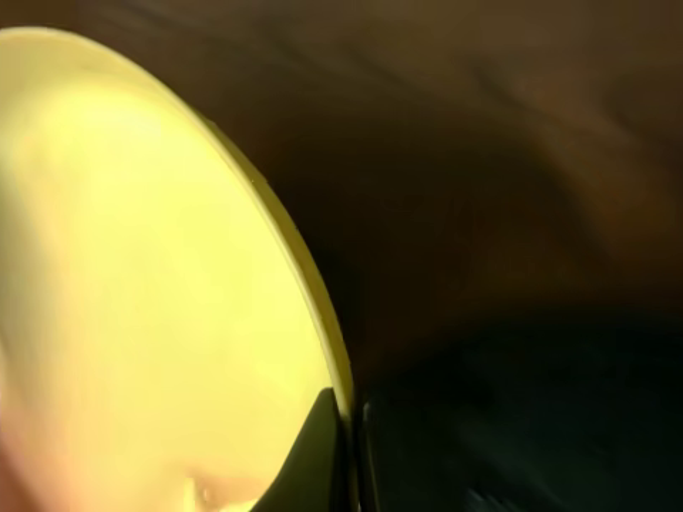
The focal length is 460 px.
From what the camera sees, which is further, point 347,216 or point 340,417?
point 347,216

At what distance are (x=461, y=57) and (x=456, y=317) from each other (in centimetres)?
20.0

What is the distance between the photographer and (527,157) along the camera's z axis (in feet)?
1.008

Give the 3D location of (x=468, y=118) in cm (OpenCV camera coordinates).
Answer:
(9.1, -9.8, 32.8)

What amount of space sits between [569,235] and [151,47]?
404 millimetres

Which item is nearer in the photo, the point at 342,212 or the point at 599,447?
the point at 599,447

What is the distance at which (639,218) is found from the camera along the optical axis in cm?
27.6

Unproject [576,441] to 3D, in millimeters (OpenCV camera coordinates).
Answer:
(123, 97, 240)

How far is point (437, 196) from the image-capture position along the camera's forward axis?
31.3 cm

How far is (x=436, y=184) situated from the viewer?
0.317 metres

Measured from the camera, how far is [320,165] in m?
0.345

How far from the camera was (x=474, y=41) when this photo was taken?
13.76 inches

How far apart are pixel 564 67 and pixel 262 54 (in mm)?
242

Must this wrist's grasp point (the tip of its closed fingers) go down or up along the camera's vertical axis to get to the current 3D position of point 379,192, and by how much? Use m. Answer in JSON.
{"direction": "up", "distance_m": 0.079}

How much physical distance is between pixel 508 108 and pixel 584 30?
82mm

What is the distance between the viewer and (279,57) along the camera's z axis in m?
0.393

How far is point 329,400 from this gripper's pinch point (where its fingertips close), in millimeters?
13

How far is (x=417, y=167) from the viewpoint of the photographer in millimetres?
325

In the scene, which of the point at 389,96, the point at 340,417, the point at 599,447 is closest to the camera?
the point at 340,417

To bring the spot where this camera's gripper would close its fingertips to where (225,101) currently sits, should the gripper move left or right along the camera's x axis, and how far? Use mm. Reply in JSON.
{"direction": "left", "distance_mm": 98}

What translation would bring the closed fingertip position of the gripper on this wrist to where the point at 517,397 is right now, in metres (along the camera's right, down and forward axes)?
(0.097, 0.043, 0.159)

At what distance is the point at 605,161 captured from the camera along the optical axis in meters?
0.293

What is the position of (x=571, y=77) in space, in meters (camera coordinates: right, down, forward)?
(0.160, -0.124, 0.319)

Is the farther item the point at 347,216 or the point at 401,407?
the point at 347,216

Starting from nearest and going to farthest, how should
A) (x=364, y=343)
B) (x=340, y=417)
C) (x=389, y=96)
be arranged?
(x=340, y=417) → (x=364, y=343) → (x=389, y=96)

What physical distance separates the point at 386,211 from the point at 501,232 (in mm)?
77

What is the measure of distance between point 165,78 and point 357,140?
0.665ft
